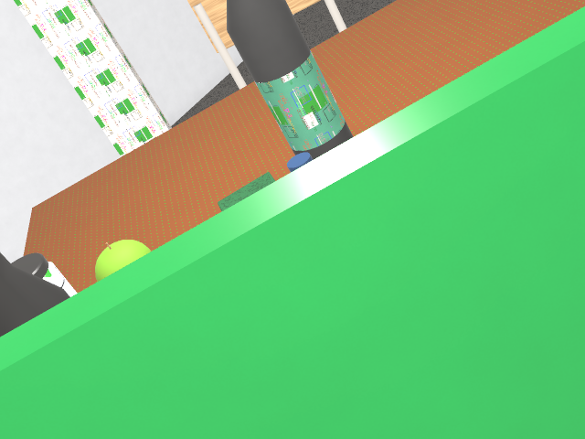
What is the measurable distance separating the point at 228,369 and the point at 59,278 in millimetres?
774

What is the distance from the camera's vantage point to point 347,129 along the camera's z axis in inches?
43.47

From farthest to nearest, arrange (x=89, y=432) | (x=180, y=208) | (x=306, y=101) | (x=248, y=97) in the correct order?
(x=248, y=97), (x=180, y=208), (x=306, y=101), (x=89, y=432)

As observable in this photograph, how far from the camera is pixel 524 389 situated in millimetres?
276

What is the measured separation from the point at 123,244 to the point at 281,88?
0.980 ft

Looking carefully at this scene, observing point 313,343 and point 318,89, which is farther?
point 318,89

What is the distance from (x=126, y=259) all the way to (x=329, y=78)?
54.6 centimetres

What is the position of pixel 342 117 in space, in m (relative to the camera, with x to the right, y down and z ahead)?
(0.071, -0.146, 1.096)

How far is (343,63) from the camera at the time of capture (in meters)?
1.394

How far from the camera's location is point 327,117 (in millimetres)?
1066

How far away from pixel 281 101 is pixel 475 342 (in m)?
0.813

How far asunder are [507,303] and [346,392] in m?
0.062

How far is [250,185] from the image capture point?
1117mm

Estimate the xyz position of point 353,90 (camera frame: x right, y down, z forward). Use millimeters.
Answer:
(101, -216, 1279)

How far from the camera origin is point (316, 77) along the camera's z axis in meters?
1.048

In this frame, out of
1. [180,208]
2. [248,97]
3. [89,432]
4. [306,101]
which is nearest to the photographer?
[89,432]

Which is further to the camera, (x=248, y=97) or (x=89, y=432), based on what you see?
(x=248, y=97)

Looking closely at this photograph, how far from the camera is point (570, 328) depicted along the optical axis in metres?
0.268

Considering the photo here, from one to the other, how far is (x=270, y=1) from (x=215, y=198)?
1.096ft

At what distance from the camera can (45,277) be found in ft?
3.108

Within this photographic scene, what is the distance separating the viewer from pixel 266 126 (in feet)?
4.350

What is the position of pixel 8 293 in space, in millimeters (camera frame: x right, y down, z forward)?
(-257, 67, 694)
